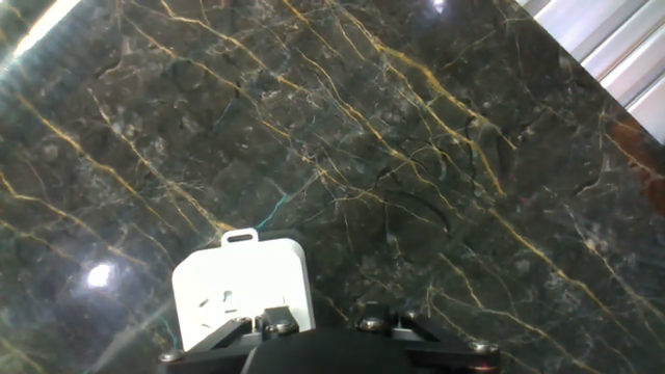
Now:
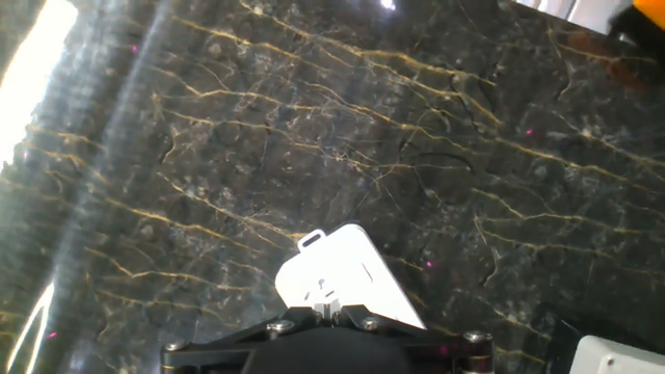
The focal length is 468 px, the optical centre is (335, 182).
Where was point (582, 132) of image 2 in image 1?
[586, 241]
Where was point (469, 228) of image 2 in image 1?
[418, 295]
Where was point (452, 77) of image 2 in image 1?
[471, 120]
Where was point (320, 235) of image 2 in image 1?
[252, 236]
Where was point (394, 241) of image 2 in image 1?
[329, 276]
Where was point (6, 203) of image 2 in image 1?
out of view
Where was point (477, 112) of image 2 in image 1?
[482, 171]
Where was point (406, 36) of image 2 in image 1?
[440, 50]
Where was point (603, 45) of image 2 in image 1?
[652, 154]
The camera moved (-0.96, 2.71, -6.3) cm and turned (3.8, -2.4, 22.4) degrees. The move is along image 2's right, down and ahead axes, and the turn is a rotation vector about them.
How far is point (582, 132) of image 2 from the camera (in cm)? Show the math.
In image 1: (586, 241)
Lens distortion: small
Without the rotation = (586, 241) rotated by (-3.8, 2.4, -22.4) degrees = (622, 167)
Parallax in x = 622 − 582 = 40 px
Pixels from centre = 622 − 335 = 287 px
Depth = (focal length × move right − pixels from centre × move ahead) ÷ parallax = (468 × (-0.96) − 287 × (-6.3)) ÷ 40 = (-449.28 − (-1808.1)) ÷ 40 = 1358.82 ÷ 40 = 34.0 cm
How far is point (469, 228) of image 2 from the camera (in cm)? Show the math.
In image 1: (418, 295)
Lens distortion: small
Without the rotation = (418, 295) rotated by (-3.8, 2.4, -22.4) degrees = (483, 284)
Parallax in y = 284 − 228 = 56 px
Pixels from centre = 284 − 182 = 102 px
Depth = (focal length × move down − pixels from centre × move ahead) ÷ parallax = (468 × 2.71 − 102 × (-6.3)) ÷ 56 = (1268.28 − (-642.6)) ÷ 56 = 1910.88 ÷ 56 = 34.1 cm
